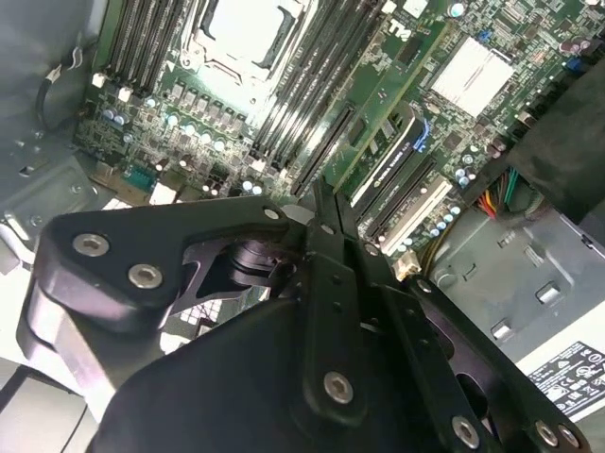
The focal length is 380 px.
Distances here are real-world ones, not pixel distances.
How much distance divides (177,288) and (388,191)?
10.99 inches

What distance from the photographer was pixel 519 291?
25.0 cm

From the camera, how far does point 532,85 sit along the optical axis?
27.8cm

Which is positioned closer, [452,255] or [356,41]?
[356,41]

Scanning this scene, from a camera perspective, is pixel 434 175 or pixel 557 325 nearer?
pixel 557 325

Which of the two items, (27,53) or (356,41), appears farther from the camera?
(356,41)

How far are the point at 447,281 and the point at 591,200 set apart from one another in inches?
5.17

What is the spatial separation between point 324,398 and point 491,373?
58mm

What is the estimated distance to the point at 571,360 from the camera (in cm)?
22.2

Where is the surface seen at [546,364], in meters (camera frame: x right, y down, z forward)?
(0.150, 0.086, 0.225)

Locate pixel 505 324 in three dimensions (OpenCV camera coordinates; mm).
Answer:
(136, 67, 247)

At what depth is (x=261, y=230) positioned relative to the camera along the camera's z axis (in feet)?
0.352

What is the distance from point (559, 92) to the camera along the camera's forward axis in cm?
27.6

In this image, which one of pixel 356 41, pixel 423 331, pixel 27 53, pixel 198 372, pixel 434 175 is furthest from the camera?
pixel 434 175

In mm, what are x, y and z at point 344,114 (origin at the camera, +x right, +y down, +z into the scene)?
(33, -84, 288)

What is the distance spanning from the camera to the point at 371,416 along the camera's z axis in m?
0.068

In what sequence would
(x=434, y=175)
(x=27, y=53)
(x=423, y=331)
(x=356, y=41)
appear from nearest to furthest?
(x=423, y=331), (x=27, y=53), (x=356, y=41), (x=434, y=175)

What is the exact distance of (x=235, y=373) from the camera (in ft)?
0.213

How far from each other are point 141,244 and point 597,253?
0.245m

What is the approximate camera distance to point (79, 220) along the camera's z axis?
7.6cm

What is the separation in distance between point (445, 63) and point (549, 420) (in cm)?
24.9

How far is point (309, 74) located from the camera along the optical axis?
27.9 centimetres
